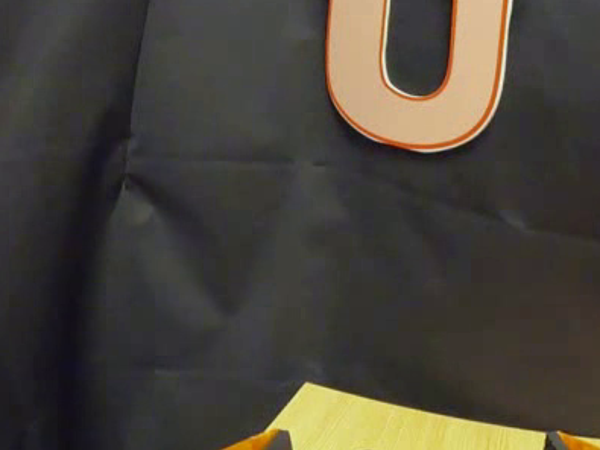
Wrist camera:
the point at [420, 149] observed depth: 22.9 inches.
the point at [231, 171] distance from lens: 26.8 inches.
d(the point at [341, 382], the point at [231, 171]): 15.6 inches.
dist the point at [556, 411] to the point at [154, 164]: 27.5 inches.
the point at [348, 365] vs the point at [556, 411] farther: The point at [348, 365].
